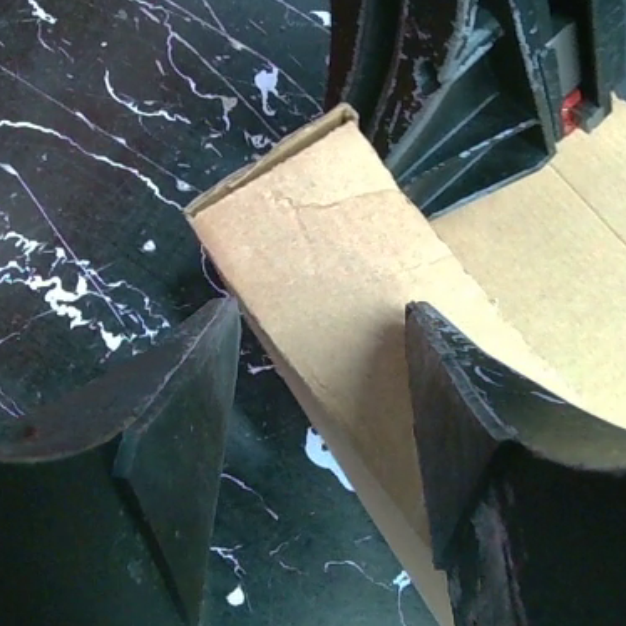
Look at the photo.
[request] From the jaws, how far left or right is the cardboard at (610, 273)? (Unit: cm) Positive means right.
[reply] +11.2
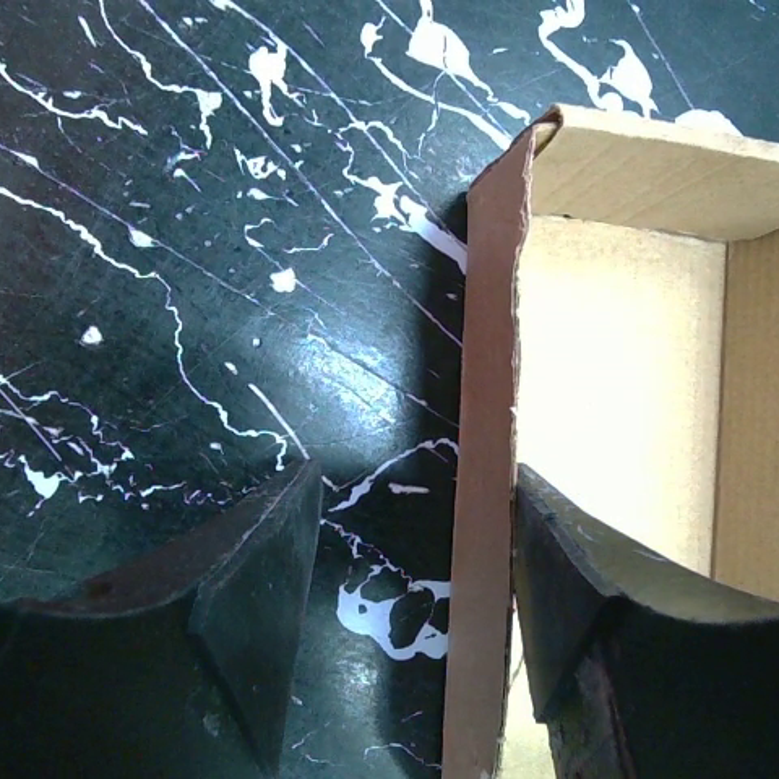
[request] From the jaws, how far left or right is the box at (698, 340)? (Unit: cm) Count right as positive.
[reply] +8.9
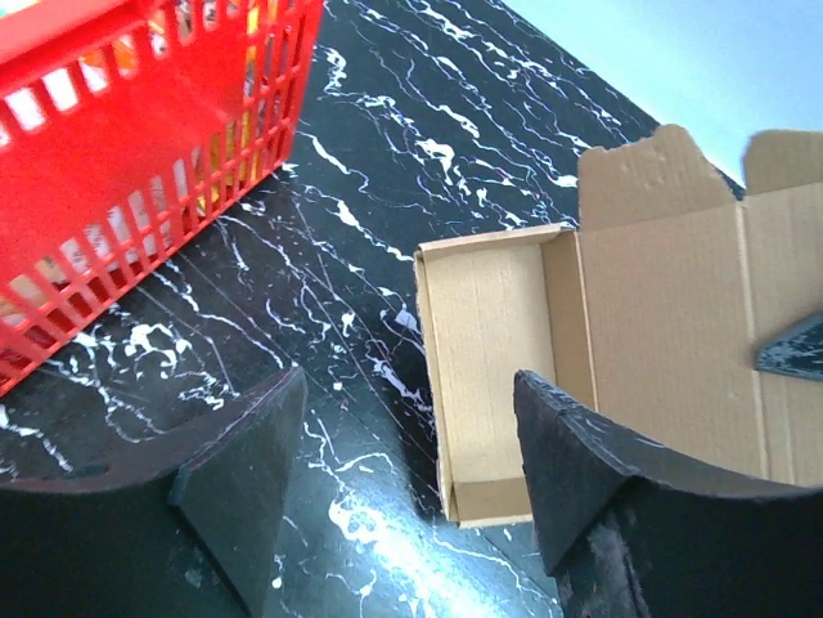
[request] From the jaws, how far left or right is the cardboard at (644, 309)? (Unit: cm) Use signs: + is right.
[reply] +12.9
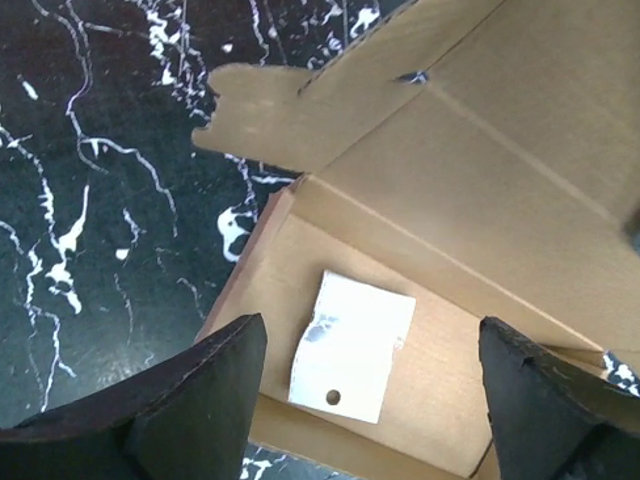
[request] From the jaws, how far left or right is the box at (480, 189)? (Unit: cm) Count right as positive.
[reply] +3.4
